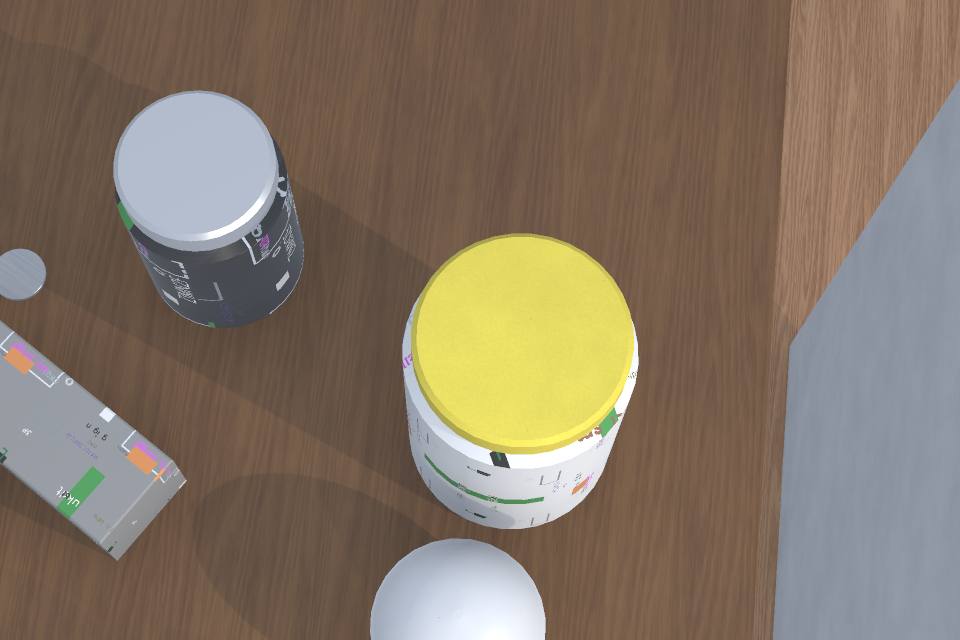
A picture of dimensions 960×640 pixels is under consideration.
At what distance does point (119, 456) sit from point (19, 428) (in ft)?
0.134

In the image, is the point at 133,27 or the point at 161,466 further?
the point at 133,27

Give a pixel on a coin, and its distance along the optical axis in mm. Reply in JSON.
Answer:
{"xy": [21, 274], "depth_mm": 751}

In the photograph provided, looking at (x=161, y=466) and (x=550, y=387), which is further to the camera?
(x=161, y=466)

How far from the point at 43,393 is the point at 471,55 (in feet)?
0.782

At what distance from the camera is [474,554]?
66.4 centimetres

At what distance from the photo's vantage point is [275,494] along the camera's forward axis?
726 millimetres

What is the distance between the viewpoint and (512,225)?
0.763 metres

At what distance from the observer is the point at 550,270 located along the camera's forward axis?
0.613 meters

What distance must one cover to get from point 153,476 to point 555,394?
0.588ft

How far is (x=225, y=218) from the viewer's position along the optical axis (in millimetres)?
648

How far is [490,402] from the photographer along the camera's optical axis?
59.8 cm

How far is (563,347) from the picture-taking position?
60.4cm

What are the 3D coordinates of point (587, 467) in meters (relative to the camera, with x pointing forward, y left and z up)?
(0.651, -0.039, -0.054)

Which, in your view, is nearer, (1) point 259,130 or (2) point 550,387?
(2) point 550,387

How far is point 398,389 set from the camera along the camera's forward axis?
0.740 meters

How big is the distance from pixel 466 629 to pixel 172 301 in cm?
18.8

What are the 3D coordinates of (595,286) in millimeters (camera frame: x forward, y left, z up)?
(611, -40, 11)
